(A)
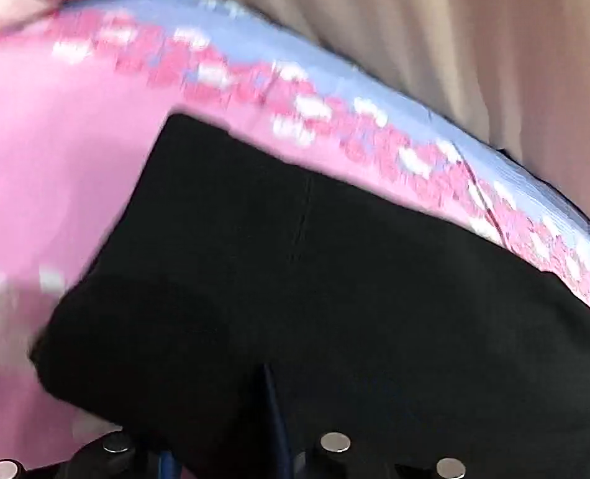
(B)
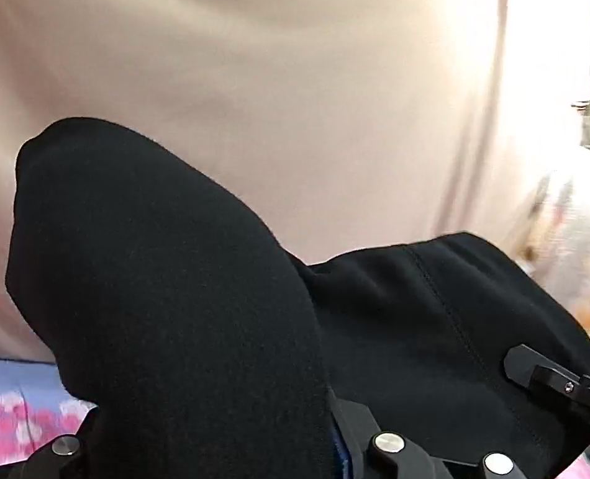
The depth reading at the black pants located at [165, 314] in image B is 83 mm.
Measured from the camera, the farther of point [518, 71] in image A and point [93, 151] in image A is point [518, 71] in image A.
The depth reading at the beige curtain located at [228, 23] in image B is 322 mm.
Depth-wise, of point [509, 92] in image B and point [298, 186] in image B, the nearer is point [298, 186] in image B.
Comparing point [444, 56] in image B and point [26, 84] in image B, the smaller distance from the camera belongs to point [26, 84] in image B.
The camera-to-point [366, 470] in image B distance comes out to 74 mm.
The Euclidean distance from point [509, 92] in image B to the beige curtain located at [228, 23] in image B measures 523 mm.
